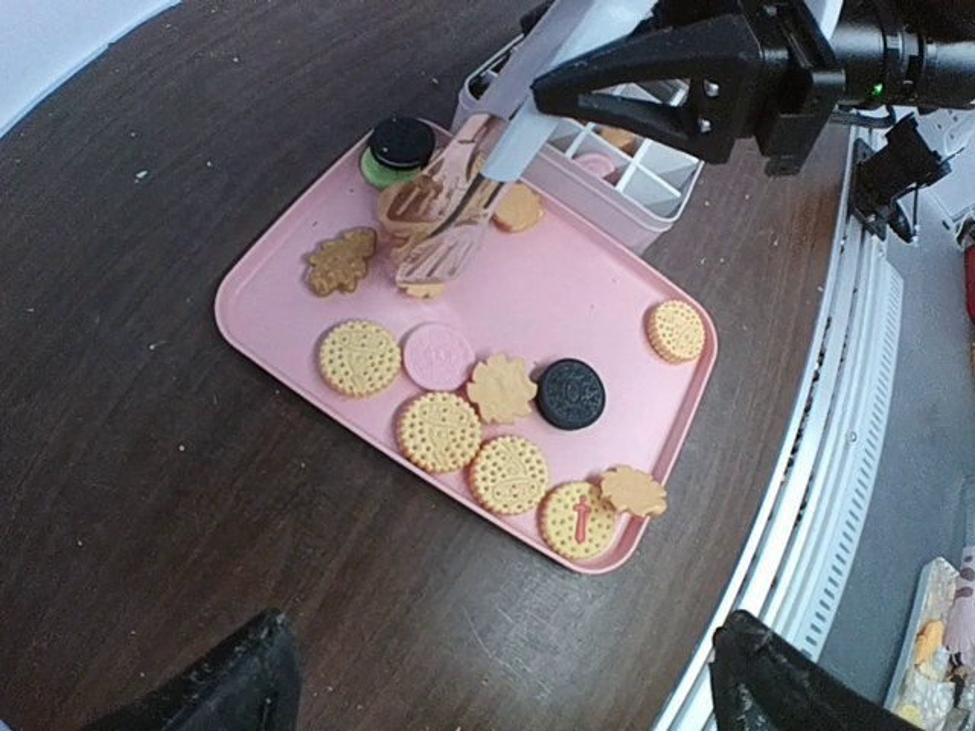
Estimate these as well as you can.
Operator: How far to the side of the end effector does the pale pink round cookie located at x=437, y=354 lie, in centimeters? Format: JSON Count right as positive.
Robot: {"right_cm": -4.2}
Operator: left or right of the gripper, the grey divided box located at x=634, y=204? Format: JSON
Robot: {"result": "right"}
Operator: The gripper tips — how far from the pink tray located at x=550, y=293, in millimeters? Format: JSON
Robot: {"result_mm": 284}
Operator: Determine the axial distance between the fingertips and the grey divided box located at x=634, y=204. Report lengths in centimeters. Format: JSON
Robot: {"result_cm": 28.6}
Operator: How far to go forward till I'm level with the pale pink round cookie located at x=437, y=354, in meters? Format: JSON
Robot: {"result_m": 0.228}
